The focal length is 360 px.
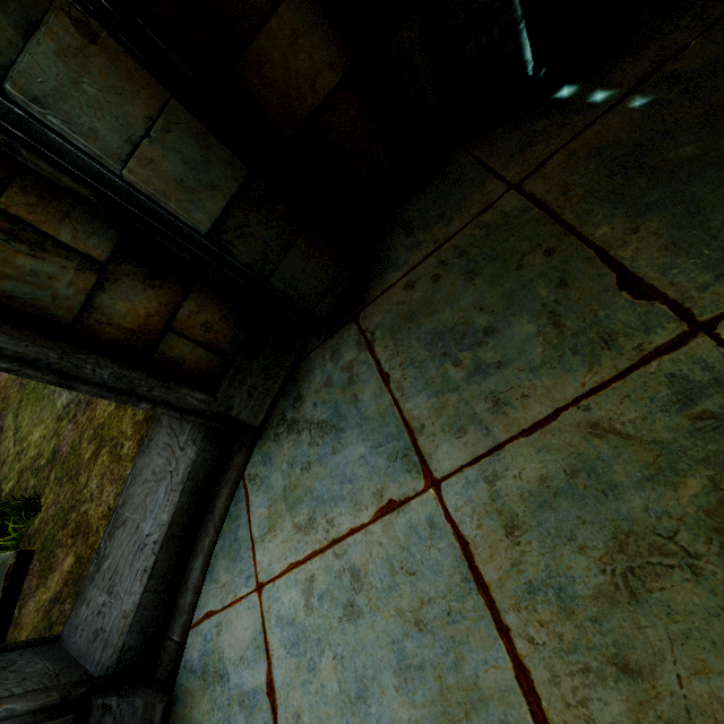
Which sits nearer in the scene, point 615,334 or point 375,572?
point 615,334

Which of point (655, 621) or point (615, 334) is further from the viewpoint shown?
point (615, 334)

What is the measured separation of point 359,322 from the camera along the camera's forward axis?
2.21m

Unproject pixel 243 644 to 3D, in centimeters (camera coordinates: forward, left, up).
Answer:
(181, 59, -141)

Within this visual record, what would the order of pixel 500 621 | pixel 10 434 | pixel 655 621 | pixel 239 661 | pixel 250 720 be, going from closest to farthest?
pixel 655 621, pixel 500 621, pixel 250 720, pixel 239 661, pixel 10 434

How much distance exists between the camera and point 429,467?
161cm

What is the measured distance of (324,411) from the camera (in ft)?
6.88

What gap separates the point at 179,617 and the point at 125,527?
67cm

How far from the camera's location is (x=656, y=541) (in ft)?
3.63

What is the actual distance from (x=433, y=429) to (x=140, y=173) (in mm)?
1593

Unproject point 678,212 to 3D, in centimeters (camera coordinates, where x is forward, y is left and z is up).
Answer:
(142, -124, 59)

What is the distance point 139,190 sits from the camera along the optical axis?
1471 millimetres

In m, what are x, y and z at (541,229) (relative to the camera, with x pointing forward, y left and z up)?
(1.73, -0.86, 0.64)

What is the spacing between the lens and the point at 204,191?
155cm

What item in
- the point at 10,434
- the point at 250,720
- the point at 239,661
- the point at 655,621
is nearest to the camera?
the point at 655,621

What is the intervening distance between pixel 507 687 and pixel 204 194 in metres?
2.15

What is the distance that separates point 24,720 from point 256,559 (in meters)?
1.17

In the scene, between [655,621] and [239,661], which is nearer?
[655,621]

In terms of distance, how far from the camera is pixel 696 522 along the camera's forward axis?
1.07 metres

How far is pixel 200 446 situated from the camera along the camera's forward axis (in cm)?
231

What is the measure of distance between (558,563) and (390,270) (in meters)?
1.66

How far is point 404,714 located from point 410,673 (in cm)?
12

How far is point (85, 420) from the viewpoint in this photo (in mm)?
4496
